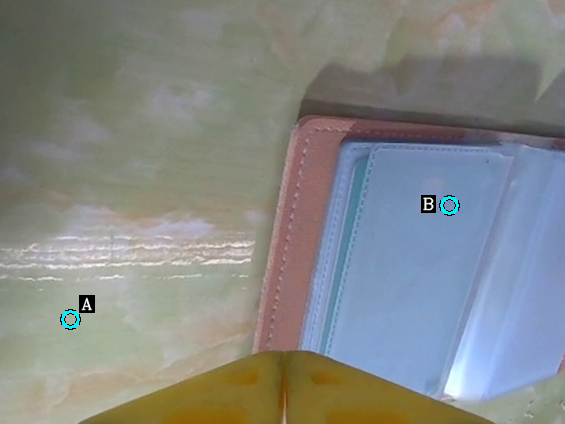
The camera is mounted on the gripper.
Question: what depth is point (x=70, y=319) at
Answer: 12.4 cm.

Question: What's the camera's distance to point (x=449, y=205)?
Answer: 15.3 cm.

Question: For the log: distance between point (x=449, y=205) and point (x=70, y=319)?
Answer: 10.6 cm.

